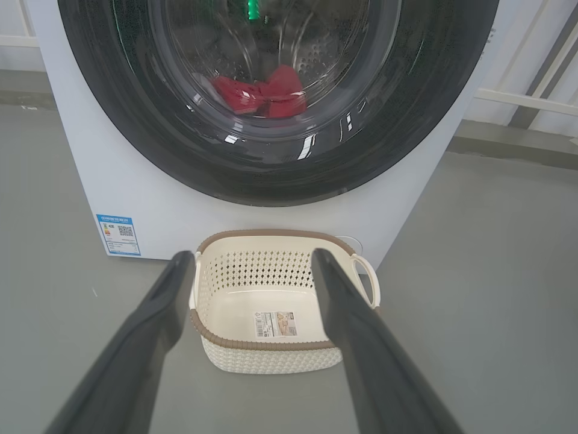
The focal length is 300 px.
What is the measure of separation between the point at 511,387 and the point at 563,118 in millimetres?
1579

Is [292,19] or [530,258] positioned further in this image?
[530,258]

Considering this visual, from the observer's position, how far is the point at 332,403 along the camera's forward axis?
47.8 cm

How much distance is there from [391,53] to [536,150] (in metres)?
1.452

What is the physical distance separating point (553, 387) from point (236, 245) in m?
0.666

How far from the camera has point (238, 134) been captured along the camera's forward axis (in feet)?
1.481

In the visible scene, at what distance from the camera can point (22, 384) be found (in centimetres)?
39.4

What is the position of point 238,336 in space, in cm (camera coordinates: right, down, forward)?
(-9.3, 22.3, 53.2)

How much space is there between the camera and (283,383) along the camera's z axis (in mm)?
487

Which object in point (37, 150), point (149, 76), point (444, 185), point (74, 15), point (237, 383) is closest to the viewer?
point (74, 15)

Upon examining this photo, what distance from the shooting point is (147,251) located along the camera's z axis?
1.931ft

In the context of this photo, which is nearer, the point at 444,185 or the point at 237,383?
the point at 237,383

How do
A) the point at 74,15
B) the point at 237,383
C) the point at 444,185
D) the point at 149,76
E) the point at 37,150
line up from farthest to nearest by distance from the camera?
1. the point at 444,185
2. the point at 37,150
3. the point at 237,383
4. the point at 149,76
5. the point at 74,15

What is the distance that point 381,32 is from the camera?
40.0 cm

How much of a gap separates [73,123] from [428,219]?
36.94 inches

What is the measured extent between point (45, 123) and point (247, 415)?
1245 millimetres

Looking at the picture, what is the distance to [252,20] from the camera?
435mm

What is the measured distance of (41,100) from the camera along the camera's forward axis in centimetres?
106.4

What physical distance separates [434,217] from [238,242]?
2.250 feet

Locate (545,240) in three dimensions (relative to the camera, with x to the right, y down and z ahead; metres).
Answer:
(0.786, 0.074, 0.969)

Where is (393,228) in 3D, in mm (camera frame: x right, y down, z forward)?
(201, 24, 596)

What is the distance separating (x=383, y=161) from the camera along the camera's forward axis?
1.437ft

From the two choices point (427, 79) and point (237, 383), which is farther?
point (237, 383)
